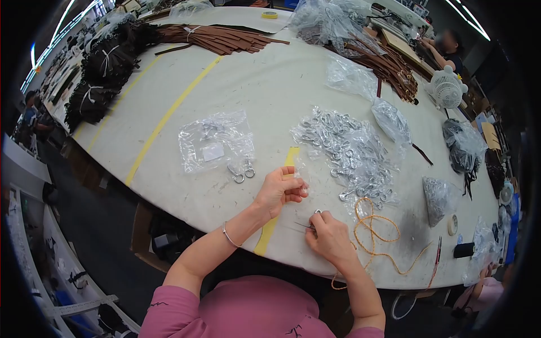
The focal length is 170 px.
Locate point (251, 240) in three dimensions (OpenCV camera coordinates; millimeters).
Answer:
(-34, 144, 338)

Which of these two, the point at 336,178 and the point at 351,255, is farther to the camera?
the point at 336,178

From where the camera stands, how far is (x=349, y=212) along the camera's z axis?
0.367 metres

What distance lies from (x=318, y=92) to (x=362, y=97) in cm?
16.2

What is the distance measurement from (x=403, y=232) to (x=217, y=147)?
559 millimetres

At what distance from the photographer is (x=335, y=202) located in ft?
1.231

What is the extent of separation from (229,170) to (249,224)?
13.3 centimetres

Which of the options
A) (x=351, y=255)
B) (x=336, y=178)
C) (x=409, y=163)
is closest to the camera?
(x=351, y=255)

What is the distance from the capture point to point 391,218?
14.54 inches

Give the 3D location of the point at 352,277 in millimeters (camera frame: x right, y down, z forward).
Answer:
(162, 202, 256)

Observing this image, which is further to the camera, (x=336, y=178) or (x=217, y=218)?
(x=336, y=178)

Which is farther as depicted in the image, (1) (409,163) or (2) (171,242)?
(2) (171,242)

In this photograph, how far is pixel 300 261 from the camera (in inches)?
12.88

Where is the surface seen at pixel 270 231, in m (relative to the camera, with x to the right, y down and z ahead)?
(0.005, 0.123, 0.344)

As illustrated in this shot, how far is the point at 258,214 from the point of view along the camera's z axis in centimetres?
28.9

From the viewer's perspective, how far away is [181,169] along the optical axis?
36.9 centimetres

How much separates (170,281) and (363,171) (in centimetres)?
47.2

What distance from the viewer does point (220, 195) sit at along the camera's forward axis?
36.4 cm

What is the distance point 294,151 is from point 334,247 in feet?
0.772

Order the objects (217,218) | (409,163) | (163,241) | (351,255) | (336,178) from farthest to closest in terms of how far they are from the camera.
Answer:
(163,241) → (409,163) → (336,178) → (217,218) → (351,255)

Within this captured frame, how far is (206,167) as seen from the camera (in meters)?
0.375

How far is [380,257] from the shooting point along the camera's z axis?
13.06 inches

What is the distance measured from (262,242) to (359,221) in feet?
0.756
